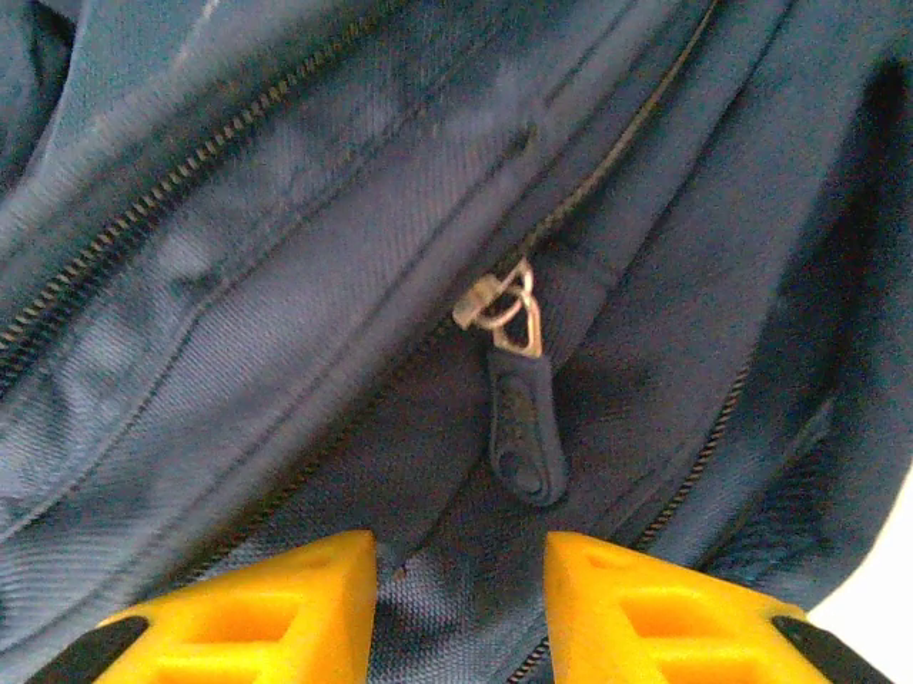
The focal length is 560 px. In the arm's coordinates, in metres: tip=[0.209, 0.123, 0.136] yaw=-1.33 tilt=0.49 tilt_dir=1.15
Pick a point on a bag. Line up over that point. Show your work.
Bag: pixel (261, 193)
Going straight down, the gripper lands at: (483, 530)
Error right in the image ≈ -0.021 m
Error up in the image ≈ 0.059 m
Image right, in the arm's axes = (cos(yaw), sin(yaw)) = (cos(-1.33), sin(-1.33)) = (0.238, -0.971)
Image up, in the arm's axes = (-sin(yaw), cos(yaw)) = (0.971, 0.238)
Move = error right × image right + error up × image up = -0.021 × (0.238, -0.971) + 0.059 × (0.971, 0.238) = (0.052, 0.034) m
Goal = tip + move = (0.209, 0.123) + (0.052, 0.034) = (0.261, 0.157) m
Distance to move = √(0.052² + 0.034²) = 0.062 m
Lined up to begin with (within 0.02 m)? 0.062 ≥ 0.02, so no
